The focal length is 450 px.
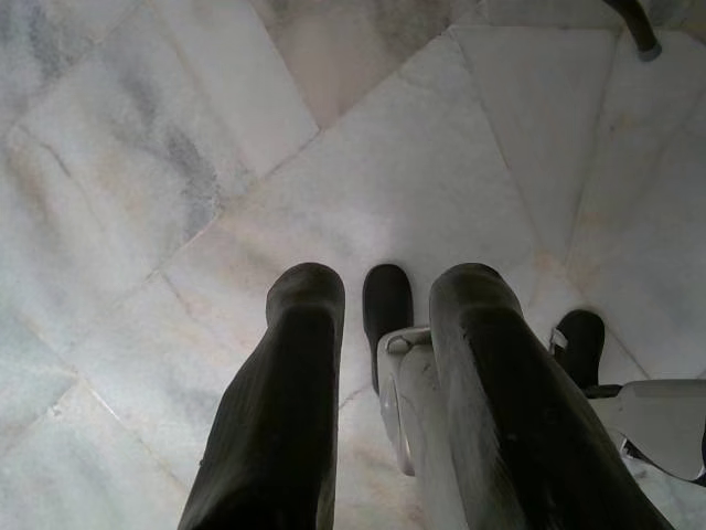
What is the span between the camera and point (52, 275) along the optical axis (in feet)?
1.95

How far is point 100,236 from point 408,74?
46.2cm

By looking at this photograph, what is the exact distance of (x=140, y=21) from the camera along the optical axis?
582 mm

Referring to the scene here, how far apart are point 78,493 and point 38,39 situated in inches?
23.96

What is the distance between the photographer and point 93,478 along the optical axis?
2.008ft

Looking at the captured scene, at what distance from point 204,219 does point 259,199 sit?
78 mm

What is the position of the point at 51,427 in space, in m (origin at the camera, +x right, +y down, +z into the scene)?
(-0.416, 0.225, 0.608)

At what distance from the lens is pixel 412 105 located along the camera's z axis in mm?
596

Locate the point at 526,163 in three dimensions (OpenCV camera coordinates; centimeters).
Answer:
(22.9, -13.3, 60.2)

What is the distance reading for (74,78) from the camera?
58.6cm

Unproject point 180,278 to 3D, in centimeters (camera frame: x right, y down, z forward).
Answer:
(-23.5, 2.1, 59.9)

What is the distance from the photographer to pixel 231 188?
592mm

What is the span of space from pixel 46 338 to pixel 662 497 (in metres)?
0.88

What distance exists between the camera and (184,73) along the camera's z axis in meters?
0.59

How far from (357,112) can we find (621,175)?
36.7 cm

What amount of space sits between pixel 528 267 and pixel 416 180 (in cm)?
19.2

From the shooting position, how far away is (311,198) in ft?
1.95

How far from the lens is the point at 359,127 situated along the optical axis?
596 mm
